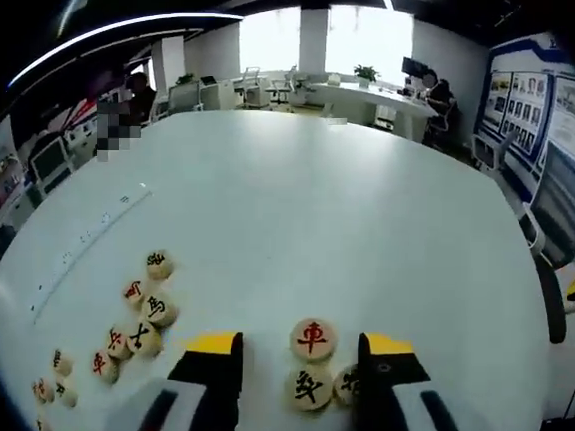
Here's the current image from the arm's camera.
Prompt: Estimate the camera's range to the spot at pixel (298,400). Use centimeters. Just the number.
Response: 7.9

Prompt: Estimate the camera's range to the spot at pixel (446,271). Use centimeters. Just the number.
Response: 15.1

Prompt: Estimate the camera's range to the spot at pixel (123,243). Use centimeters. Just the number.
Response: 18.2

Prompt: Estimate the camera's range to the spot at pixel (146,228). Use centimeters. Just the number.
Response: 20.0

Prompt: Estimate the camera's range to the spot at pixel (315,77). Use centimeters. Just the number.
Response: 362.5

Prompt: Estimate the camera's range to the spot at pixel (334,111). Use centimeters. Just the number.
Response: 205.7

